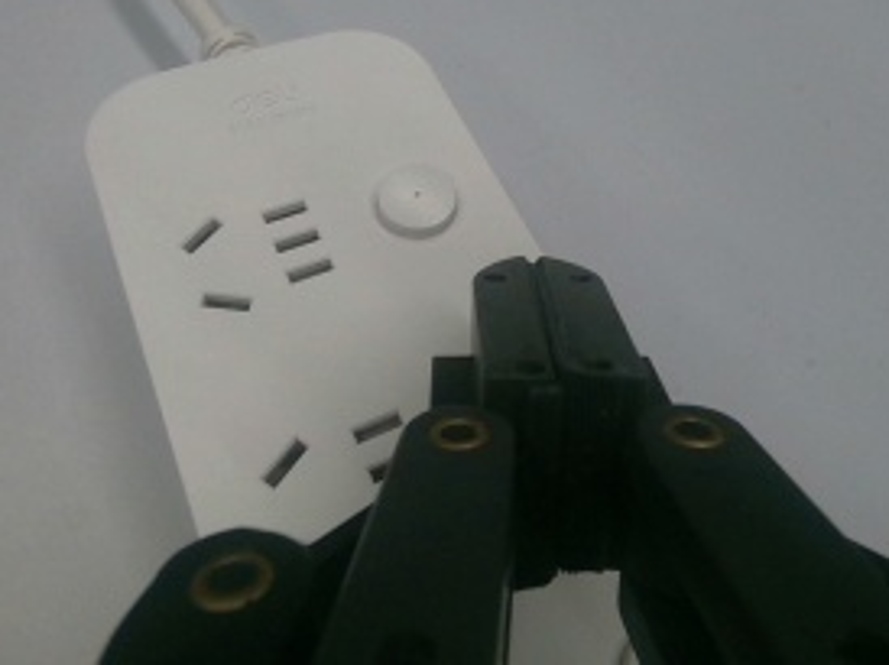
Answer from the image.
Q: Teleop here, how wide is the round button at (x=416, y=196) so I can set the jaws?
A) 2.7 centimetres
B) 1.4 centimetres
A: B) 1.4 centimetres
Q: Roughly how far is the sockets at (x=254, y=257) from the round button at (x=416, y=196) in the actual scene?
A) 3.0 centimetres
B) 5.0 centimetres
A: A) 3.0 centimetres
Q: depth from camera for the sockets at (x=254, y=257)
A) 11.8 centimetres
B) 22.9 centimetres
A: A) 11.8 centimetres
